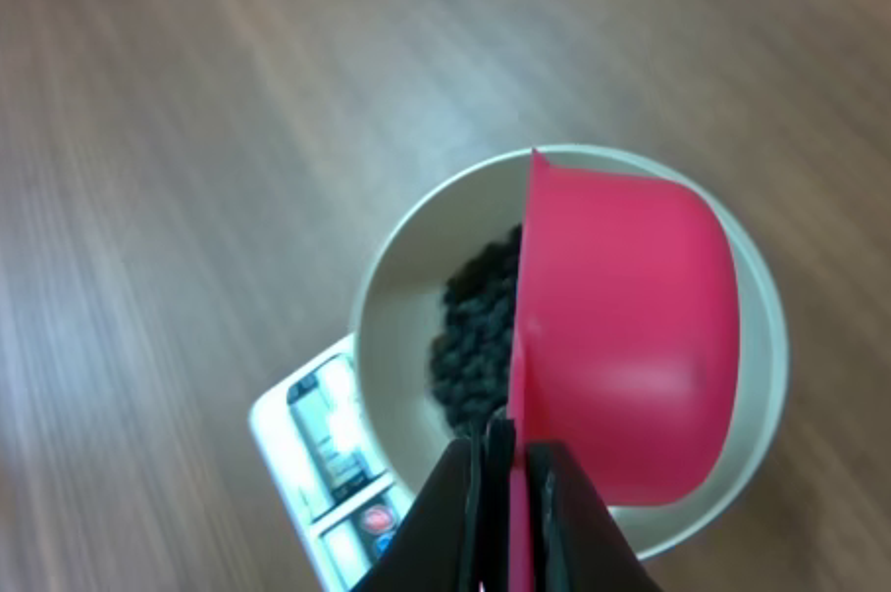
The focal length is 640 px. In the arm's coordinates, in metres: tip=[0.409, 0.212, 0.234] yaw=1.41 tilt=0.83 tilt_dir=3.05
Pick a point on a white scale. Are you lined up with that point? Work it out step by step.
White scale: at (346, 500)
Going straight down, the gripper lands at: (510, 471)
Offset right in the picture: about -0.102 m
Offset up in the picture: about -0.004 m
Picture right, in the arm's axes = (cos(yaw), sin(yaw)) = (cos(1.41), sin(1.41)) = (0.160, 0.987)
Picture up, in the arm's axes = (-sin(yaw), cos(yaw)) = (-0.987, 0.160)
Move = offset right * picture right + offset up * picture up = -0.102 * (0.160, 0.987) + (-0.004) * (-0.987, 0.160) = (-0.012, -0.101) m
New position = tip + move = (0.409, 0.212) + (-0.012, -0.101) = (0.397, 0.111) m
Length of the move = sqrt((-0.012)^2 + (-0.101)^2) = 0.102 m
Lined up (within 0.02 m)? 0.102 >= 0.02, so no
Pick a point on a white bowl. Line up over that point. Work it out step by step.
White bowl: at (468, 210)
Going straight down, the gripper lands at: (510, 471)
Offset right in the picture: about -0.035 m
Offset up in the picture: about 0.121 m
Picture right, in the arm's axes = (cos(yaw), sin(yaw)) = (cos(1.41), sin(1.41)) = (0.160, 0.987)
Picture up, in the arm's axes = (-sin(yaw), cos(yaw)) = (-0.987, 0.160)
Move = offset right * picture right + offset up * picture up = -0.035 * (0.160, 0.987) + 0.121 * (-0.987, 0.160) = (-0.125, -0.015) m
New position = tip + move = (0.409, 0.212) + (-0.125, -0.015) = (0.284, 0.197) m
Length of the move = sqrt((-0.125)^2 + (-0.015)^2) = 0.126 m
Lined up before moving (within 0.02 m)? 0.126 >= 0.02, so no
